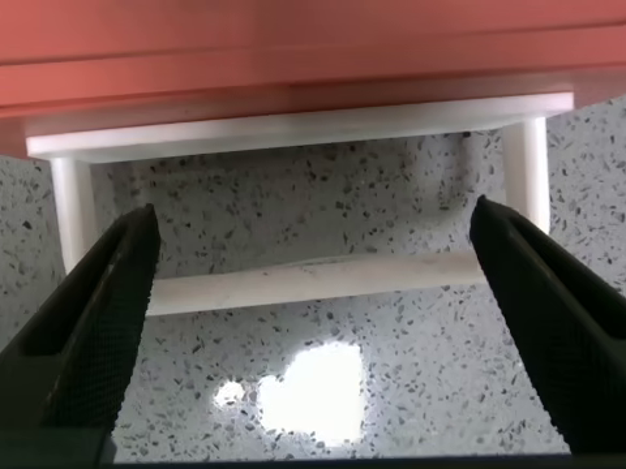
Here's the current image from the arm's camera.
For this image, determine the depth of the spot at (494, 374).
18.5 centimetres.
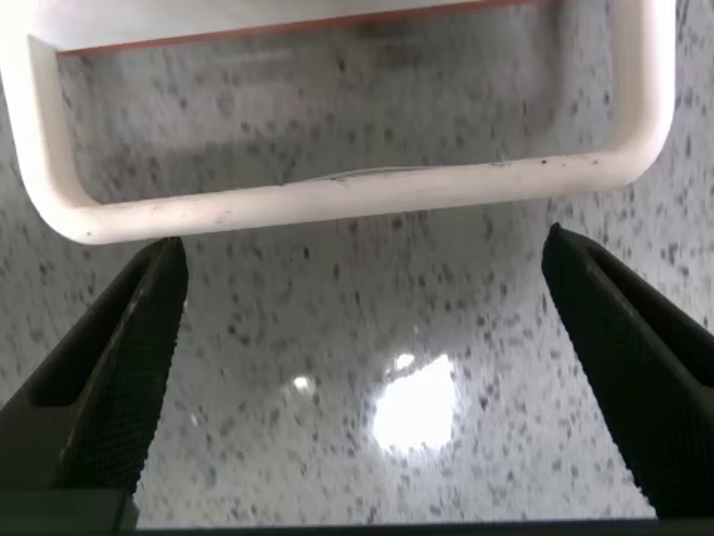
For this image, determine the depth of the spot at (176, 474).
16.1 centimetres.
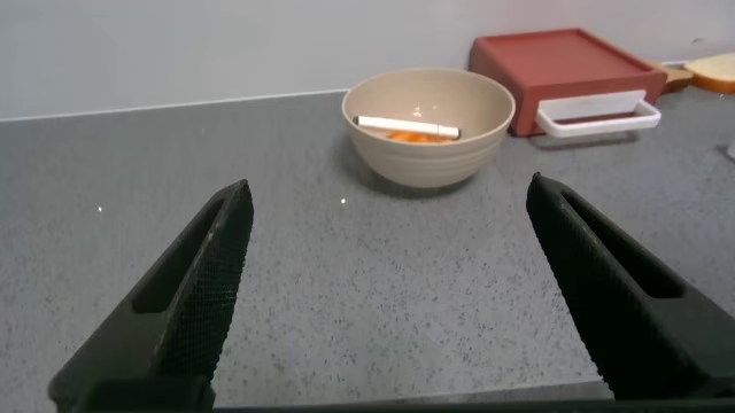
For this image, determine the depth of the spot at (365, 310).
33.8 centimetres.
